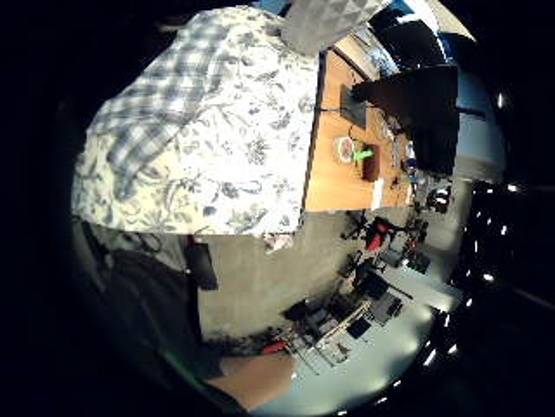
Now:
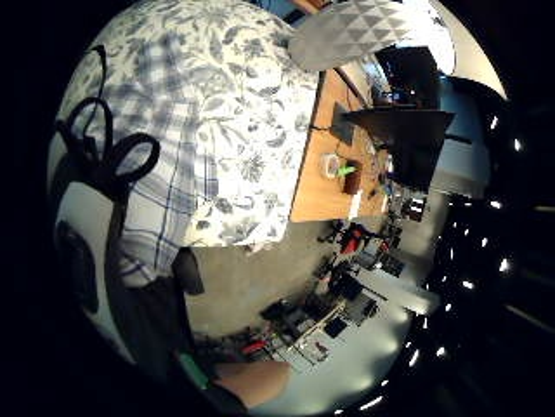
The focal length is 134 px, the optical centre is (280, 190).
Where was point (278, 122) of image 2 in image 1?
[280, 104]
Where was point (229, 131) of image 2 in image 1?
[230, 115]
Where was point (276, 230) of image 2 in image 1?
[288, 217]
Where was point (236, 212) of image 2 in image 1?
[243, 197]
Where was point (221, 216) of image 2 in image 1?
[227, 201]
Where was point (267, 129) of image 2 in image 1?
[270, 111]
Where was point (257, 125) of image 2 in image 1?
[258, 108]
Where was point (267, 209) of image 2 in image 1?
[277, 194]
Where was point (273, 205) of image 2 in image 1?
[282, 190]
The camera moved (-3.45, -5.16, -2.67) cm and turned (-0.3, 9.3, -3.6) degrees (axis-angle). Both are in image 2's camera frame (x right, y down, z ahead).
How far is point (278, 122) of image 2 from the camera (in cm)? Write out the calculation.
Match in image 1: (280, 104)
Lens distortion: too large to triangulate
Estimated depth ≈ 37.0 cm
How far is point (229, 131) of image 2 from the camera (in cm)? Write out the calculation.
Match in image 1: (230, 115)
Lens distortion: too large to triangulate
Estimated depth ≈ 29.8 cm
